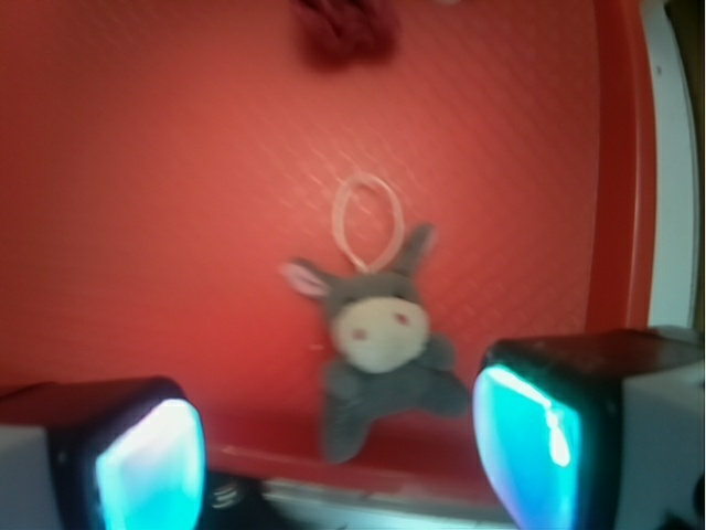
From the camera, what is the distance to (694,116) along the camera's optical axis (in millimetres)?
156

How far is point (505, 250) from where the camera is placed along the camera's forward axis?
0.15m

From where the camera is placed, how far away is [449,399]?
0.13 m

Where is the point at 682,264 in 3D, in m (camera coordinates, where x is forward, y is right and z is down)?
(0.157, 0.165, -0.003)

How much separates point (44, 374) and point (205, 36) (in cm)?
17.8

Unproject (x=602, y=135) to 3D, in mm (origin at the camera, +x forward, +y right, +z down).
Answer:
(151, 118, -60)

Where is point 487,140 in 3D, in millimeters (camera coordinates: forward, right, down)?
(155, 66, -56)

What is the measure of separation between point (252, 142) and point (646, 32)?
18.3 cm

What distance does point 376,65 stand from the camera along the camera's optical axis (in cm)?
15.8

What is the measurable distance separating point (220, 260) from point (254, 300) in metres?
0.02

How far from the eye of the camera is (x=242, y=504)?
148 mm

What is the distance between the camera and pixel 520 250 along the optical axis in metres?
0.15

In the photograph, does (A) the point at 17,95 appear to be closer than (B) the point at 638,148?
No

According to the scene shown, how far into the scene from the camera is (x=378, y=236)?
0.16 metres

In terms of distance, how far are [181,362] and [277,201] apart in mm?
83

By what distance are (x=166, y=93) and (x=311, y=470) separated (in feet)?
0.58

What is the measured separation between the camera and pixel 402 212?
15.6 centimetres

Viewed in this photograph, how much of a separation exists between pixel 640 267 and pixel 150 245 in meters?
0.21

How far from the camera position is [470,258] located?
15.5 cm
